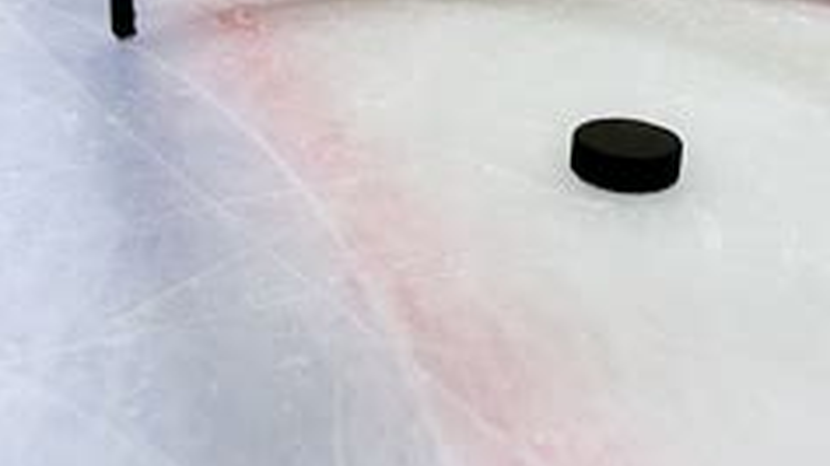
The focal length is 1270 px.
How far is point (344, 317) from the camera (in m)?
0.73
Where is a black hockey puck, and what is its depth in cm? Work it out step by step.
Position in the image: (625, 155)
Edges: (572, 148), (681, 159)
Size in the image = sqrt((681 - 572)**2 + (159 - 148)**2) = 110 px
Real size ~ 7.6 cm
Depth = focal length * real size / size in the image = 1270 * 7.6 / 110 = 87.7 cm
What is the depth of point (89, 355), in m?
0.68
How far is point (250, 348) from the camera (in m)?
0.70
